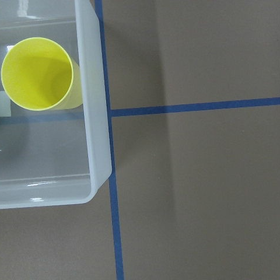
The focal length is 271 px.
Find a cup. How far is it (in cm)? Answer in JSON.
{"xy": [37, 75], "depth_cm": 33.5}
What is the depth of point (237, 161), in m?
0.37
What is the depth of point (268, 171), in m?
0.37
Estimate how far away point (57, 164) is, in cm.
36.7
